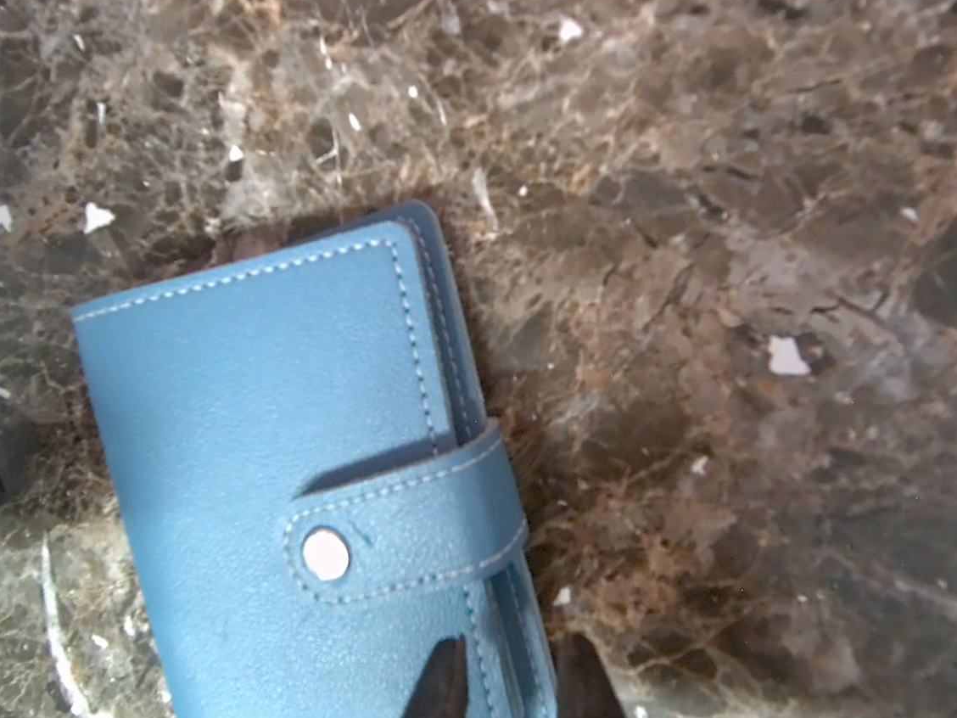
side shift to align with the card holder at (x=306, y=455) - 0.036 metres left
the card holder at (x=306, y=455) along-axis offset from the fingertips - 0.025 metres
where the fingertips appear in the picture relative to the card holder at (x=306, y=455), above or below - below
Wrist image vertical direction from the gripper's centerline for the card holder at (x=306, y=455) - up
